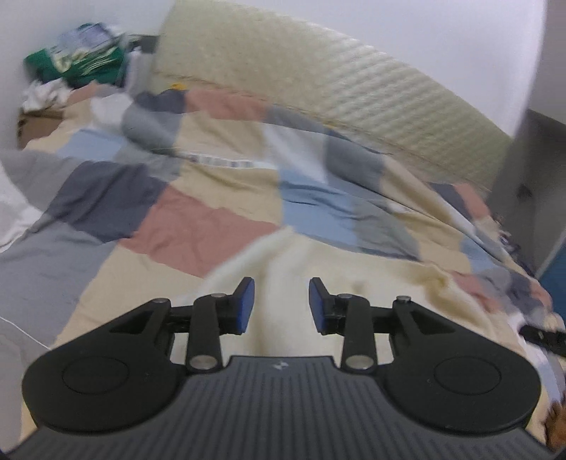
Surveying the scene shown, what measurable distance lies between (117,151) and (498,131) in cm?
163.8

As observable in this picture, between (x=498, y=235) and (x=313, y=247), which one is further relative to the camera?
(x=498, y=235)

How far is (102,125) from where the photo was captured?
554 mm

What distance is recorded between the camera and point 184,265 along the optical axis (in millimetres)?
345

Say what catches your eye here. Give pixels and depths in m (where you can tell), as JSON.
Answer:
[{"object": "cream fleecy garment", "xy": [353, 276]}, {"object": "quilted cream headboard", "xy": [353, 84], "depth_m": 0.938}, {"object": "patchwork bed cover", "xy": [198, 226], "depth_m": 0.421}]

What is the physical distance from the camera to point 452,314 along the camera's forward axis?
1.081ft

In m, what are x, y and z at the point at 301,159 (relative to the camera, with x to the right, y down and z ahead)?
(0.048, -0.168, 0.693)

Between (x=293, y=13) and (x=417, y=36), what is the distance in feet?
1.91

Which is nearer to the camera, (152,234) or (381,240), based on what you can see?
(152,234)

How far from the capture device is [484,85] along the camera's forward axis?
0.97 m

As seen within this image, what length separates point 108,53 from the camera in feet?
2.47

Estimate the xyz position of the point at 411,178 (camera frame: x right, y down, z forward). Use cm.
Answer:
(35.6, -12.4, 67.0)

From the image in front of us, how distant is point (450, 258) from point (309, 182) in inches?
17.24

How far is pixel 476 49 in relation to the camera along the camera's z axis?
0.88 metres

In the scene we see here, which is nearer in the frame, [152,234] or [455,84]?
[152,234]

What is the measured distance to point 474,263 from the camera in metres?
0.62

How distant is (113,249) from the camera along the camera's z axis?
30.9cm

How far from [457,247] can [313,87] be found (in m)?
0.78
